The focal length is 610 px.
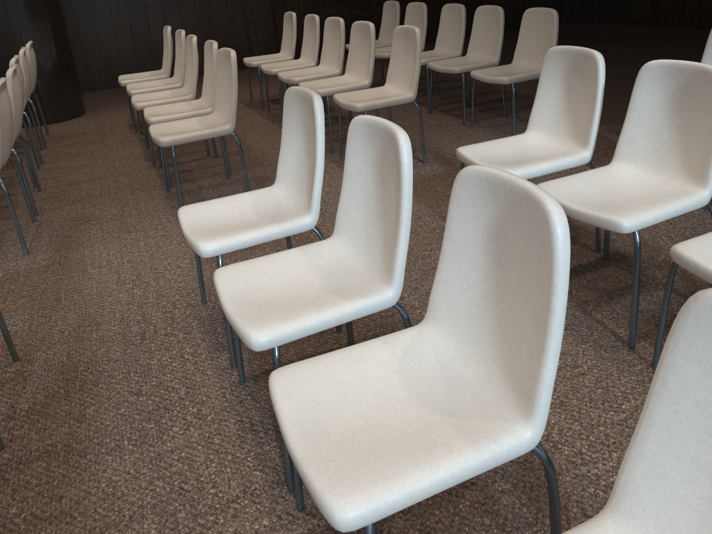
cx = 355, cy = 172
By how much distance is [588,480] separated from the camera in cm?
160

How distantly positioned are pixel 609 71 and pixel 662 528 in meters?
6.28

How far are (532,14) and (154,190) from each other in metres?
3.05

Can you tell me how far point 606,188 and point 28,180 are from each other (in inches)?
158

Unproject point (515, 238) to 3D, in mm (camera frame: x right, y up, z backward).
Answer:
(331, -135, -1265)

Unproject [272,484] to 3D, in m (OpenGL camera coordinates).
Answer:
(-0.23, -0.86, -1.68)

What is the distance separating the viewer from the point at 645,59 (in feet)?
23.1

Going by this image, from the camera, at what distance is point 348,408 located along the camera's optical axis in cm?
128

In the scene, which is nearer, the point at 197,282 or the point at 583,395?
the point at 583,395

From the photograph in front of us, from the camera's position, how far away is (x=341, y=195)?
1.99m

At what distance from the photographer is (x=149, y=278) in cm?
288

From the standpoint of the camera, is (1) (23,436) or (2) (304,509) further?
(1) (23,436)

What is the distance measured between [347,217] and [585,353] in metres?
0.96

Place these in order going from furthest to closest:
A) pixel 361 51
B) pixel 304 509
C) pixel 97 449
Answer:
pixel 361 51 → pixel 97 449 → pixel 304 509

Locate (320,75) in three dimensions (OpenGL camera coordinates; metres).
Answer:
(-0.30, 0.81, -5.04)

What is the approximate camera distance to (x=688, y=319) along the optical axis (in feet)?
2.77

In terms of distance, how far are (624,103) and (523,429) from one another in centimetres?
465

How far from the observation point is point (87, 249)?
3.25m

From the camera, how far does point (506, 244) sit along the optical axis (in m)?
1.30

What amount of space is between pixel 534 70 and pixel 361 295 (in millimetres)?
3348

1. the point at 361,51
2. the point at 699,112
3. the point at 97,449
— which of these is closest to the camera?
the point at 97,449

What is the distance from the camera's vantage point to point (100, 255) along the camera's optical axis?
3.16 meters

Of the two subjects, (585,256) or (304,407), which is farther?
(585,256)
